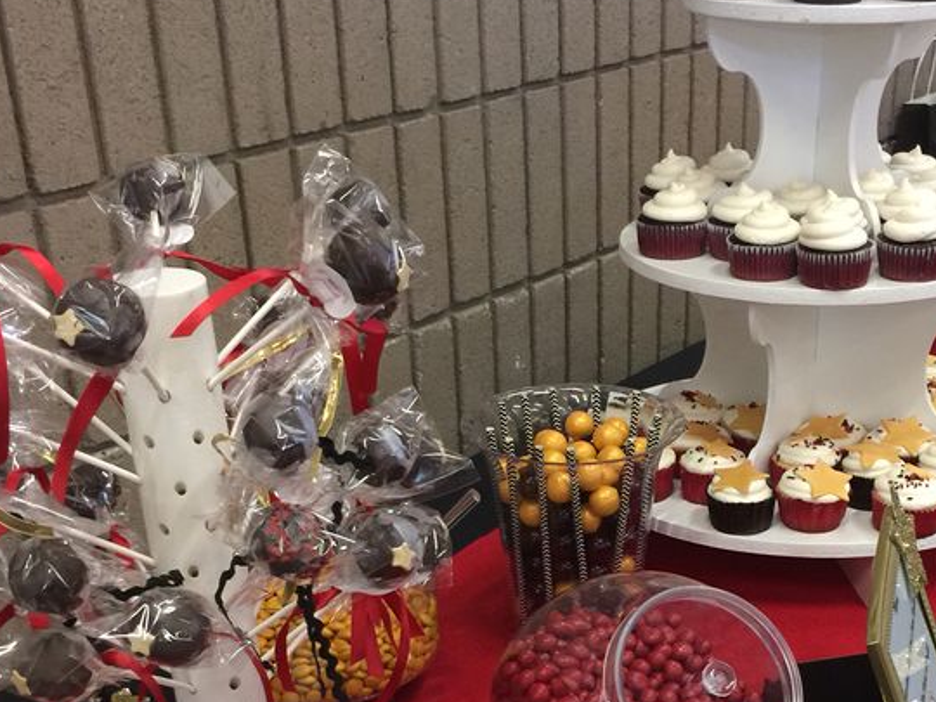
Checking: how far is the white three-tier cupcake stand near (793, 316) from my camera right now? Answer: 1.60 metres
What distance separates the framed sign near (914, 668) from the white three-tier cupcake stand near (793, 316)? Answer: 0.38 metres
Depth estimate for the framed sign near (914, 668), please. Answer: 1.33 metres
